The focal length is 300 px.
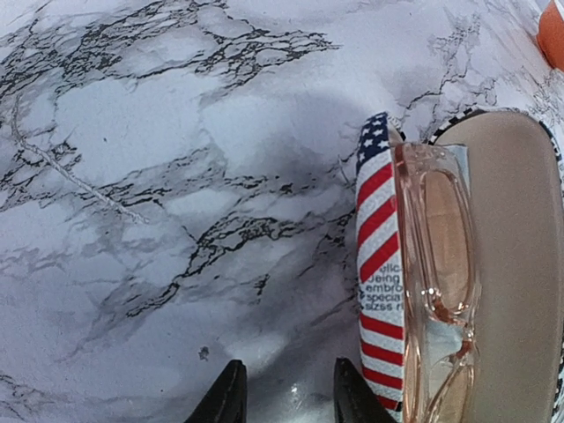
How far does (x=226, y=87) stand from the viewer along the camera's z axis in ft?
0.348

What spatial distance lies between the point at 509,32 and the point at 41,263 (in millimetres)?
413

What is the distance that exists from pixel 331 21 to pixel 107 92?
110 millimetres

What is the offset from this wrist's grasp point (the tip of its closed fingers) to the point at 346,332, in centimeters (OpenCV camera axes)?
(2.3, -0.7, 2.0)

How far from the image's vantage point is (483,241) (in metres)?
0.097

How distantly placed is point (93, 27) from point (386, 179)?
12.8 centimetres

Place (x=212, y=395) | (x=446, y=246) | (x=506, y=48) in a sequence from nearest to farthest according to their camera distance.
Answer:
(x=212, y=395) < (x=446, y=246) < (x=506, y=48)

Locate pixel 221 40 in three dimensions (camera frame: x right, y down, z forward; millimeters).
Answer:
(-27, -74, 107)

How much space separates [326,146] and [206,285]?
70mm

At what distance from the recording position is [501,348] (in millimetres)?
87

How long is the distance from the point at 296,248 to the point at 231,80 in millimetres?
69

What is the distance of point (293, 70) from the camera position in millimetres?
117

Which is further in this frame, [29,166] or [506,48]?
[506,48]

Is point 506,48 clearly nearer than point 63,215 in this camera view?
No

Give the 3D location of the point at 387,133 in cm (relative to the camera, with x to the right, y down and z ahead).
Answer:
(2.9, -2.4, 8.0)

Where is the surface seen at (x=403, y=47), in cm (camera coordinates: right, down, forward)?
(6.6, -9.7, 14.3)

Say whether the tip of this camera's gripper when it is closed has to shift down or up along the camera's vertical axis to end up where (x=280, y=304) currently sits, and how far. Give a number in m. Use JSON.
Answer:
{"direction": "up", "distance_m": 0.022}

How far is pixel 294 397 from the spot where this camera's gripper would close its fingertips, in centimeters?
2.0

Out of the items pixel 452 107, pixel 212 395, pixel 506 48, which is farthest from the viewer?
pixel 506 48

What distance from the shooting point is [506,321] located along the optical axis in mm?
86

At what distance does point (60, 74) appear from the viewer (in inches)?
3.28

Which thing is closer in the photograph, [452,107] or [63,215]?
[63,215]

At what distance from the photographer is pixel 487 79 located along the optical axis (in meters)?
0.174

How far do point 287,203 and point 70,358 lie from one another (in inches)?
3.89

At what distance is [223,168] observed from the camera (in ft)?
0.337

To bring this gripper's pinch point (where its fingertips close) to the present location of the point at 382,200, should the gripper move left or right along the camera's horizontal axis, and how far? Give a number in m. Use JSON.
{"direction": "right", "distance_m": 0.024}

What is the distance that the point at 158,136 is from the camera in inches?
3.77
